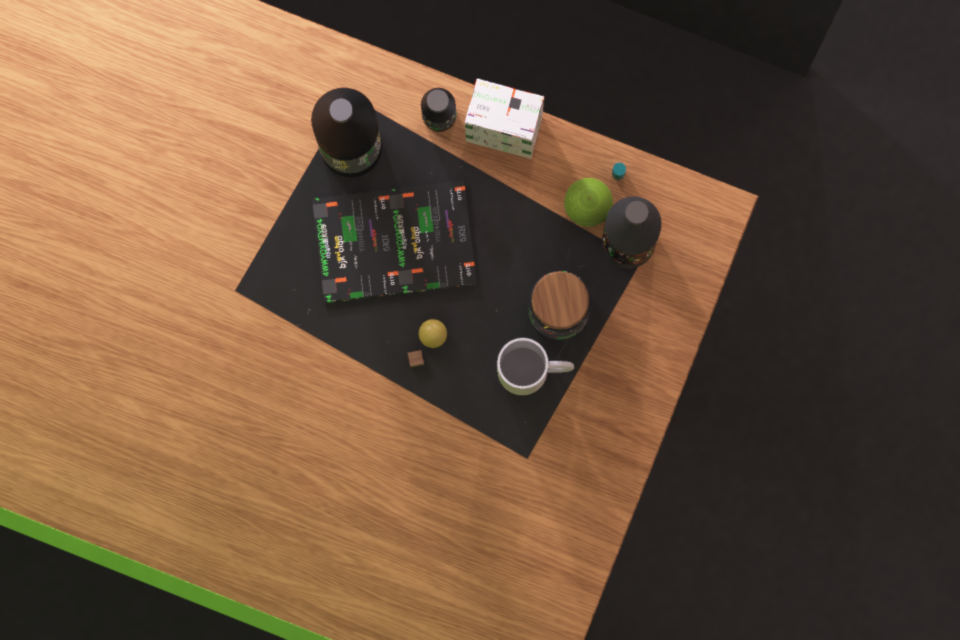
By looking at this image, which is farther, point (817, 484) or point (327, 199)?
point (817, 484)

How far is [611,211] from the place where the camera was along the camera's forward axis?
4707mm

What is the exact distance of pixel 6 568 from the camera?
5.485 m

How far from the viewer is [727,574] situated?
17.968 ft

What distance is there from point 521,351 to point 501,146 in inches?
11.40

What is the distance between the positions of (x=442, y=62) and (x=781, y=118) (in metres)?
0.551

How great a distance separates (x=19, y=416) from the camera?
4877 mm

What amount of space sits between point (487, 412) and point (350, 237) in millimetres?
313

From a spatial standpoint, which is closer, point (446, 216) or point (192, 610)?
point (446, 216)

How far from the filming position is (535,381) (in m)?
4.873

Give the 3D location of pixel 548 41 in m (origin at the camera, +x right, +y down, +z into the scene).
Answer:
(0.110, -0.448, 5.571)

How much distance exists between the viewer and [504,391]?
487.6cm

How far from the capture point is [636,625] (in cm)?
546.9

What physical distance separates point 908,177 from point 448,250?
0.991 metres

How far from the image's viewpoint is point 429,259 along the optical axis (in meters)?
4.885

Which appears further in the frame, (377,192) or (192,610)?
(192,610)

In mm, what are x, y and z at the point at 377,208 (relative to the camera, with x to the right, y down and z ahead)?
(-145, -157, 4893)

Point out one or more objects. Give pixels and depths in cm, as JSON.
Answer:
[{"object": "bottle", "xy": [347, 132], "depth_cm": 464.5}]
